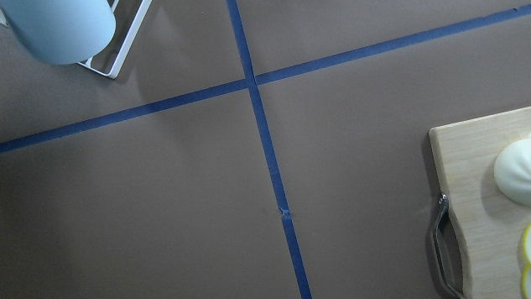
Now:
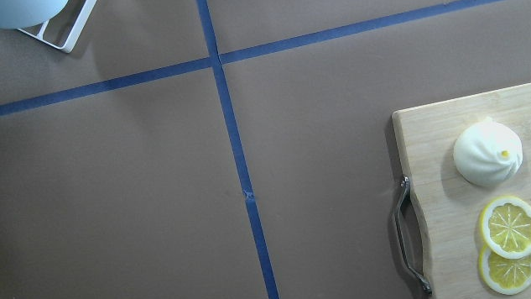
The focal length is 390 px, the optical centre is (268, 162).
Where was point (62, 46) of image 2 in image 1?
[108, 73]
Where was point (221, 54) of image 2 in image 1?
[256, 75]
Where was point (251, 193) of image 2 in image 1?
[287, 211]
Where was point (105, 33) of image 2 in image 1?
[147, 58]
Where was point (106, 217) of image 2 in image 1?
[150, 233]
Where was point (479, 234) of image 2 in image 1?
[522, 253]
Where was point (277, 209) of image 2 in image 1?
[312, 226]
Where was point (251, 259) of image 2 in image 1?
[287, 275]
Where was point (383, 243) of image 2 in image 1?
[421, 260]
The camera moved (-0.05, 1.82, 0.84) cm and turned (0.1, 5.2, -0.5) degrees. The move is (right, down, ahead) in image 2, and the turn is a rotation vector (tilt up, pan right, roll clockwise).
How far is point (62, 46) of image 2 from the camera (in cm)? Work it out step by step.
Same point in image 1: (108, 73)
Lens distortion: small
Without the rotation = (108, 73) rotated by (-0.1, -5.2, 0.5) degrees = (66, 68)
Disparity in y = 68 − 46 = 22 px
Pixels from centre = 68 − 162 = -94 px
Depth = (focal length × move down − pixels from centre × move ahead) ÷ disparity = (390 × 1.82 − (-94) × 0.84) ÷ 22 = (709.8 − (-78.96)) ÷ 22 = 788.76 ÷ 22 = 35.9 cm
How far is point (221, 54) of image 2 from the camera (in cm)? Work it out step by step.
Same point in image 1: (256, 75)
Lens distortion: small
Without the rotation = (256, 75) rotated by (-0.1, -5.2, 0.5) degrees = (221, 75)
Disparity in y = 75 − 54 = 21 px
Pixels from centre = 75 − 162 = -87 px
Depth = (focal length × move down − pixels from centre × move ahead) ÷ disparity = (390 × 1.82 − (-87) × 0.84) ÷ 21 = (709.8 − (-73.08)) ÷ 21 = 782.88 ÷ 21 = 37.3 cm
